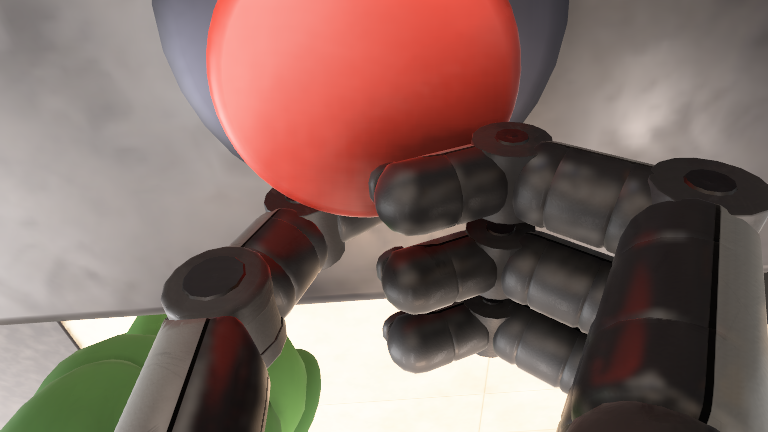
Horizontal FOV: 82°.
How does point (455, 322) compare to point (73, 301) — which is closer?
point (455, 322)

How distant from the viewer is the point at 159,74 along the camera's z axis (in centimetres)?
14.2

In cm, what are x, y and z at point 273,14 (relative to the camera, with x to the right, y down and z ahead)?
(-2.0, -3.7, 8.1)

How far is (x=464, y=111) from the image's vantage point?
94 millimetres

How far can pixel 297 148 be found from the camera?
9.8 centimetres

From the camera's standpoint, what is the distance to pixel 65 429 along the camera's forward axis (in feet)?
1.744

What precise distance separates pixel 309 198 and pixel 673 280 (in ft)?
0.247

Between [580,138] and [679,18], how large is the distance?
0.046 m

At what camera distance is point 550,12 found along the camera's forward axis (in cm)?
12.3

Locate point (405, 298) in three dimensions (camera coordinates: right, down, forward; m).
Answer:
(0.005, 0.018, 0.096)

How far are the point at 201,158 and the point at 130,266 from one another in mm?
67

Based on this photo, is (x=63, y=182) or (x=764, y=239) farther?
(x=764, y=239)

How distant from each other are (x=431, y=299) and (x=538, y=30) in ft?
0.275

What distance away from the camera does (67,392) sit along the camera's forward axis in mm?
574

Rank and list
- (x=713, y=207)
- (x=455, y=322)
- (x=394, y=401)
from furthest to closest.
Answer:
(x=394, y=401), (x=455, y=322), (x=713, y=207)

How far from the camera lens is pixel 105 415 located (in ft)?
1.832

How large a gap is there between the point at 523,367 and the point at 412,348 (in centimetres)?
2.8

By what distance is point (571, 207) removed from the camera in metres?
0.079

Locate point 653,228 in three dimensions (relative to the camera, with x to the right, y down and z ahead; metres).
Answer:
(0.040, 0.002, 0.065)

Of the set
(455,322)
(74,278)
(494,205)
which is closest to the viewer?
(494,205)

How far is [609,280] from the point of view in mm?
65

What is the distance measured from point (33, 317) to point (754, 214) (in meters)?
0.265

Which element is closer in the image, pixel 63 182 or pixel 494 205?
pixel 494 205
